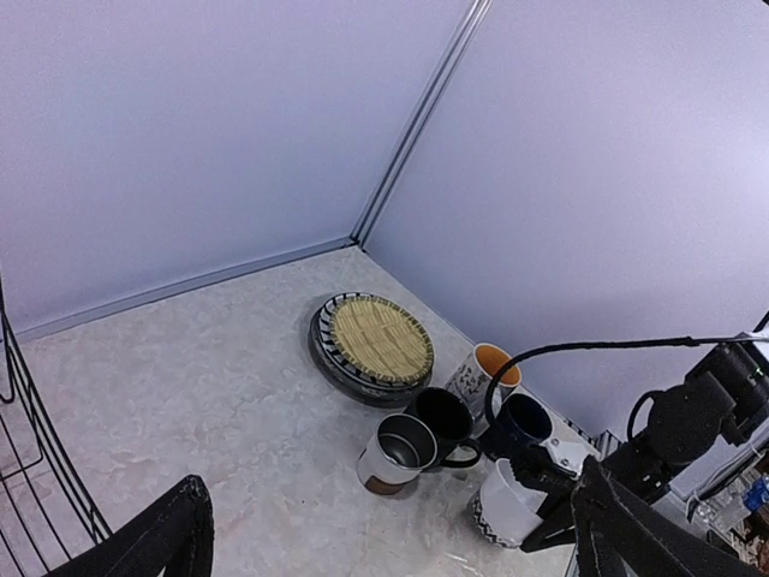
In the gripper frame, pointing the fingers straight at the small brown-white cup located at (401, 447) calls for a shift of 2.1 cm to the right and 31.1 cm down.
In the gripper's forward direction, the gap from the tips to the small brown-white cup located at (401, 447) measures 30.5 cm.
